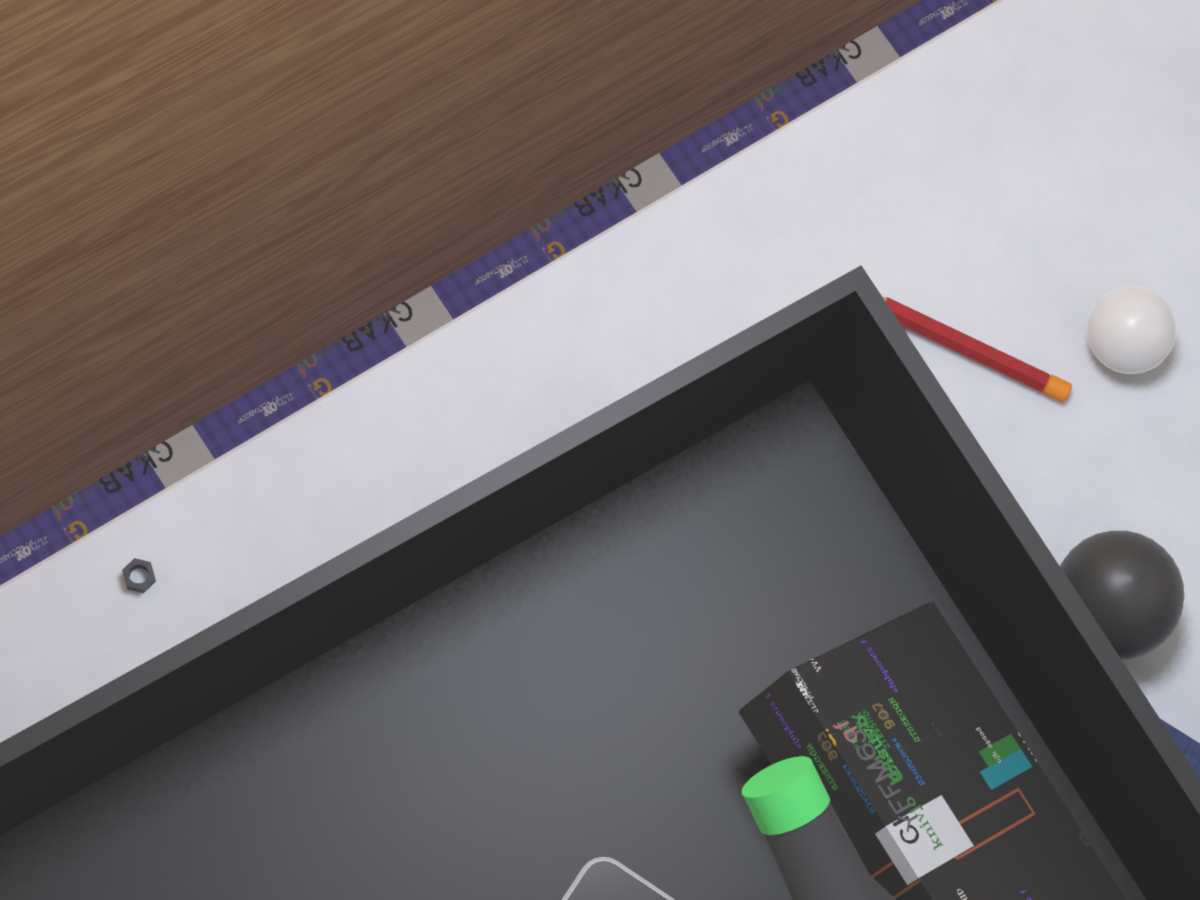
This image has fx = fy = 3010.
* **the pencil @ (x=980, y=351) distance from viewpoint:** 137 centimetres
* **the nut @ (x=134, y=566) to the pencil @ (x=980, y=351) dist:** 39 centimetres
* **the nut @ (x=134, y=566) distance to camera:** 130 centimetres
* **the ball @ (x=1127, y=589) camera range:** 129 centimetres
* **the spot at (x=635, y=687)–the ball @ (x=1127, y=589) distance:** 22 centimetres
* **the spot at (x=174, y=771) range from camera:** 128 centimetres
